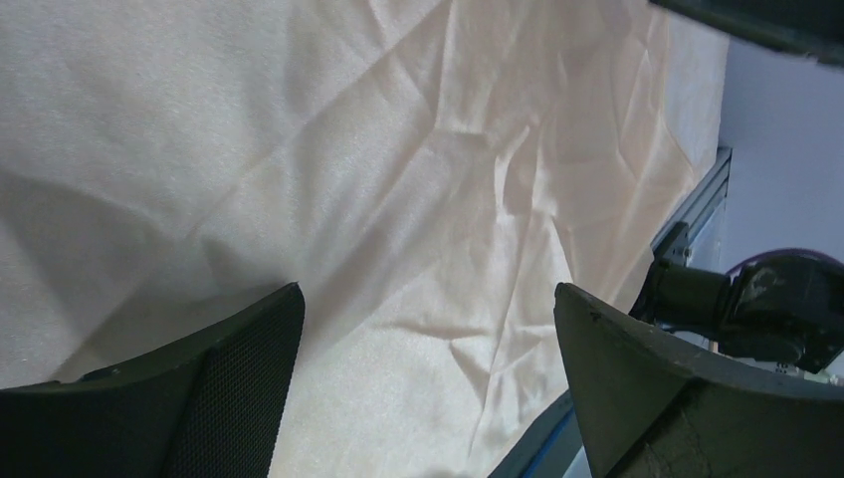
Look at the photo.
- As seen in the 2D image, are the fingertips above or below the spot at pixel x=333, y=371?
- Above
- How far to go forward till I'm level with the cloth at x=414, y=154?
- 6.5cm
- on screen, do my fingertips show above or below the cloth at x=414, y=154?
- Below
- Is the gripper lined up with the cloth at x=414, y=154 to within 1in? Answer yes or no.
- Yes
